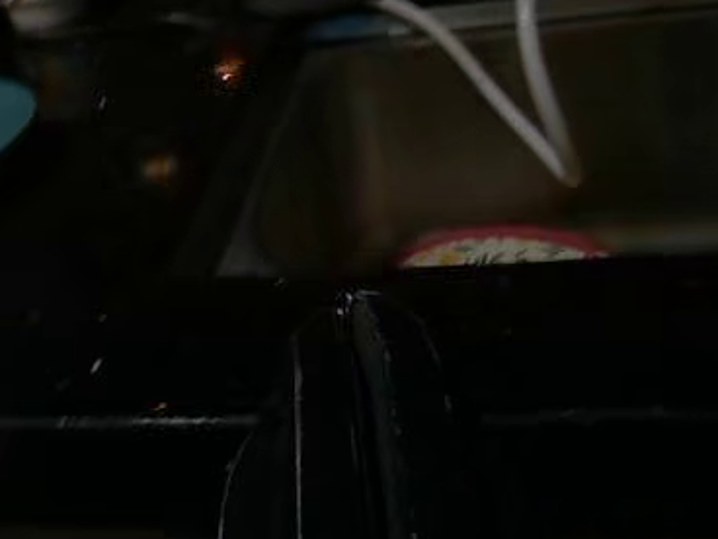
**Question:** The spot at pixel (568, 14) is how far from the camera? Answer in inches.
**Answer:** 22.4

**Question:** The spot at pixel (231, 497) is how far from the camera? Answer in inches.
**Answer:** 3.2

**Question:** The spot at pixel (260, 73) is how far from the camera? Answer in inches.
**Answer:** 18.5

**Question:** The spot at pixel (480, 59) is how far from the camera? Answer in inches.
**Answer:** 22.7

**Question:** The spot at pixel (281, 465) is how far from the camera? Answer in inches.
**Answer:** 3.0

**Question:** The spot at pixel (393, 139) is how far from the camera? Answer in inches.
**Answer:** 23.3

**Question:** What's the camera depth reading for the spot at pixel (26, 57)? Answer in inches.
**Answer:** 22.0

**Question:** How long would a straight line from the spot at pixel (231, 497) to the spot at pixel (260, 73) be? Answer in inches.
**Answer:** 16.4

